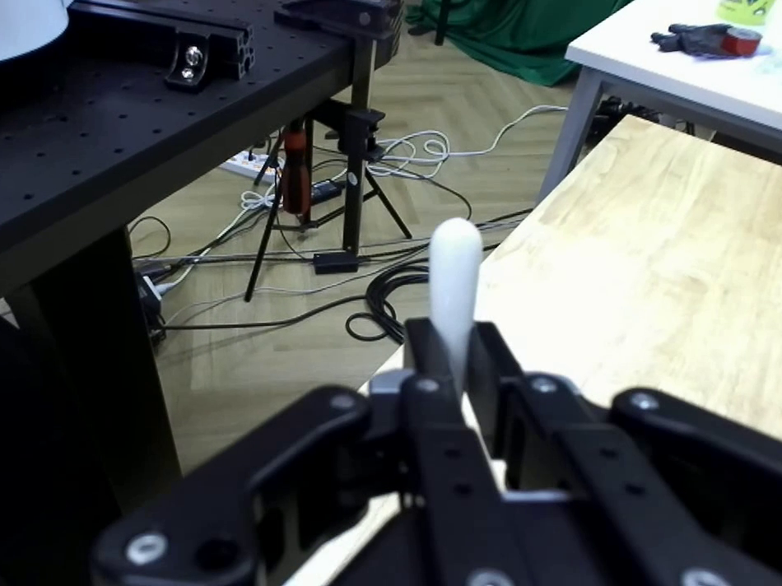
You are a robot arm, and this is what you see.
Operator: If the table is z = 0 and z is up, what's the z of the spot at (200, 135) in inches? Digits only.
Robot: 7.2
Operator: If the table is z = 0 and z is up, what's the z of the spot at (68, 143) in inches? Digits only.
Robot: 7.6
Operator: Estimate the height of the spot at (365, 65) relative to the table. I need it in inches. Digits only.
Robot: 6.9
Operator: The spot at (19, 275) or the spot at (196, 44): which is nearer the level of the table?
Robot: spot at (19, 275)
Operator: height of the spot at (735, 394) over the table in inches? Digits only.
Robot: 0.0
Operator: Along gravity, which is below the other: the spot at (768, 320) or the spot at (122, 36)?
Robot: spot at (768, 320)
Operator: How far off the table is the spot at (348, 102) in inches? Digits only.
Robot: 5.2
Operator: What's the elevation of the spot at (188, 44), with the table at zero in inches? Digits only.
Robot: 8.5
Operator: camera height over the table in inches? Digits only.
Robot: 15.1
